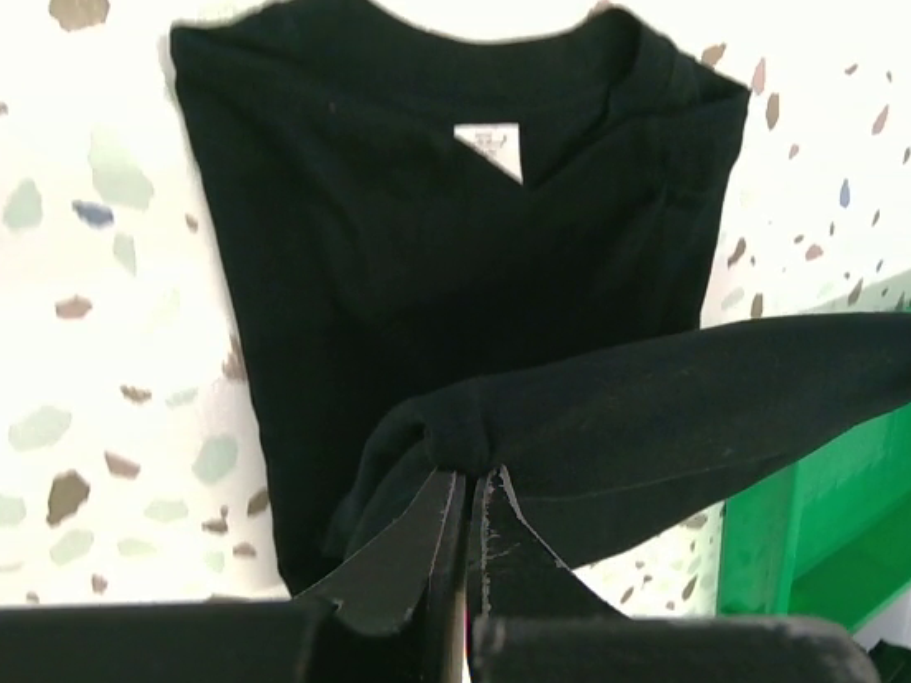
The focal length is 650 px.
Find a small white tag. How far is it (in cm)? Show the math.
Pixel: (489, 142)
Opposite edges: (485, 158), (511, 122)
Size in the image = sqrt((511 - 485)**2 + (158 - 122)**2) = 44 px
Actual size ~ 1.9 cm
Depth = focal length * actual size / size in the image = 650 * 1.9 / 44 = 28.1 cm
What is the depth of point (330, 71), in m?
0.226
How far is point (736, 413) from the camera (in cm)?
18.9
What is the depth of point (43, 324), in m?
0.205
